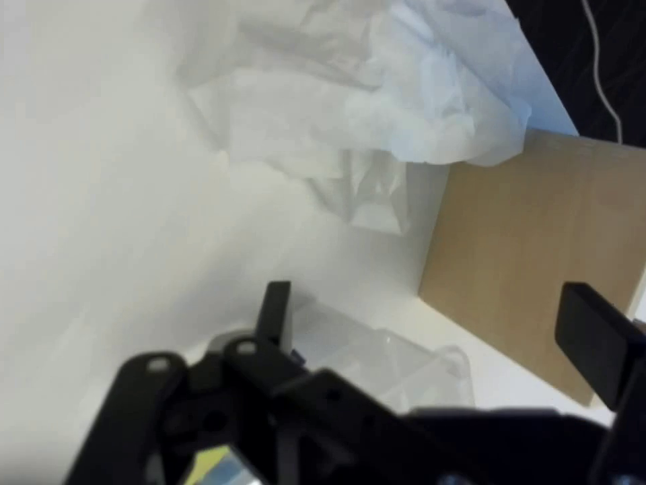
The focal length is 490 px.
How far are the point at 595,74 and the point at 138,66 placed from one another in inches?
64.52

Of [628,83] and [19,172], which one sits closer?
[19,172]

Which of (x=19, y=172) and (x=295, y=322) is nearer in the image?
(x=19, y=172)

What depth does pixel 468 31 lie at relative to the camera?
0.310m

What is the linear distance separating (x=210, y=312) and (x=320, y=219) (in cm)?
8.7

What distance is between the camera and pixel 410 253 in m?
0.361

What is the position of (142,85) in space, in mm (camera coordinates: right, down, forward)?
(-83, -72, 229)

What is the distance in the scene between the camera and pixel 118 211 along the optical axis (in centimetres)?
24.6

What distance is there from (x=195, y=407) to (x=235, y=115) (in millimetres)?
179

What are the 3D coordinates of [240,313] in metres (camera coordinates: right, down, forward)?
(-0.051, 0.044, 0.306)

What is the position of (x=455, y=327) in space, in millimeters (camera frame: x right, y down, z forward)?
(114, 73, 423)

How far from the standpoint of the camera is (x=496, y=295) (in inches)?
12.64

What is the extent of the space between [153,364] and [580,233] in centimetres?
24.7

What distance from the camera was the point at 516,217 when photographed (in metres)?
0.306

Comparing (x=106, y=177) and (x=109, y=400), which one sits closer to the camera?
(x=109, y=400)

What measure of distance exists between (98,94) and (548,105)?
1.038ft

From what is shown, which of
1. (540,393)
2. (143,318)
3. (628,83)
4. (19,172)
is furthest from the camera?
(628,83)

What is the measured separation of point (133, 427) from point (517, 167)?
0.277 m

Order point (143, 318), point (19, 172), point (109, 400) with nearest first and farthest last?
point (109, 400)
point (19, 172)
point (143, 318)

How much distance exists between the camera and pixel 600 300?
140 mm

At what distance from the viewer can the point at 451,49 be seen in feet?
1.007

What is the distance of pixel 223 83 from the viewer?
0.810 feet

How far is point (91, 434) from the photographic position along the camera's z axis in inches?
3.48
